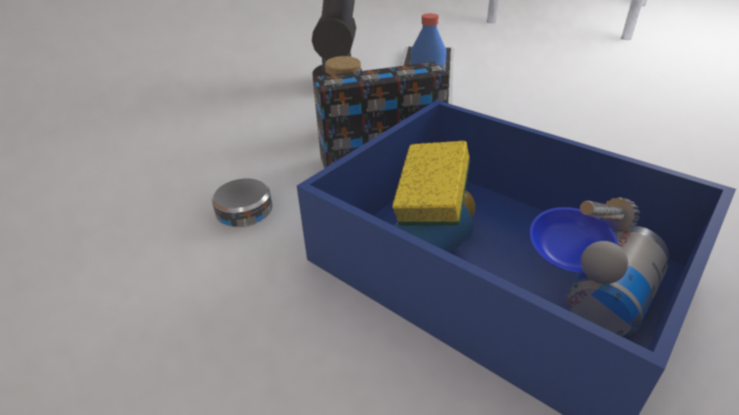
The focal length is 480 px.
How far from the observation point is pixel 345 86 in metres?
0.723

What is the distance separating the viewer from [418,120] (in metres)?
0.710

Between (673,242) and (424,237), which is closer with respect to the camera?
(424,237)

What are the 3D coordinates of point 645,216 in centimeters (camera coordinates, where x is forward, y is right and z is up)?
(61.4, 35.2, -1.2)

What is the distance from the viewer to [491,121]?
0.694m

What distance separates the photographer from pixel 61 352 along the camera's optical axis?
20.94 inches

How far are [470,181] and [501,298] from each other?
361 millimetres

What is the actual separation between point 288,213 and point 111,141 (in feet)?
1.453

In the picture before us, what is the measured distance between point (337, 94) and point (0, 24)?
153.3 centimetres

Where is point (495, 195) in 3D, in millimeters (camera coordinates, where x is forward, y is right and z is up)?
(742, 194, 18)

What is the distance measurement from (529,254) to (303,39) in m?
1.016

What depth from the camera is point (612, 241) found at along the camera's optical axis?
53.0 cm

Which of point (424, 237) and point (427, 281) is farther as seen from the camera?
point (424, 237)

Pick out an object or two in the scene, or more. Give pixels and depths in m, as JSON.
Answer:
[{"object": "sponge", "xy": [432, 184], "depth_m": 0.560}, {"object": "bolt", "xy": [616, 213], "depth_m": 0.537}, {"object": "can", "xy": [242, 202], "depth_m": 0.689}, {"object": "bowl", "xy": [567, 236], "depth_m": 0.552}]

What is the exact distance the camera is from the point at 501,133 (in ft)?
2.270

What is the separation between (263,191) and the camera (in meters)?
0.711

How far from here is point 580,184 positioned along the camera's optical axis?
25.62 inches

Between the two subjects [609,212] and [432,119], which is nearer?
[609,212]
